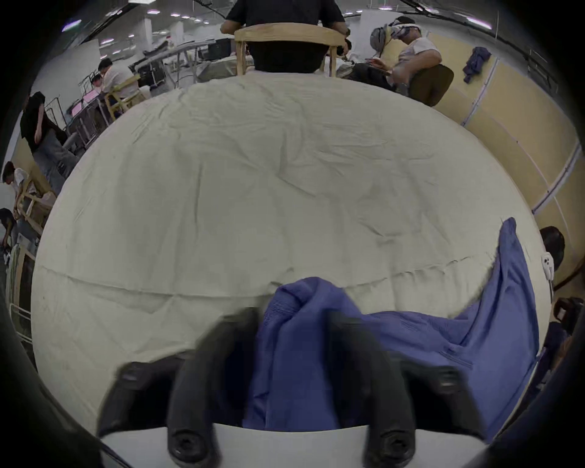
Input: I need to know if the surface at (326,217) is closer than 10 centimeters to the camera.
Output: No
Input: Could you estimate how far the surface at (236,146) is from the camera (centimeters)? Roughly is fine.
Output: 18
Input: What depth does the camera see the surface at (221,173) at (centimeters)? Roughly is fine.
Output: 15
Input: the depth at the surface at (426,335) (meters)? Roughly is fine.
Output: 0.08
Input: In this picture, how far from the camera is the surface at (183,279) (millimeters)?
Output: 104
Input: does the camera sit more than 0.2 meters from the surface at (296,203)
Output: No
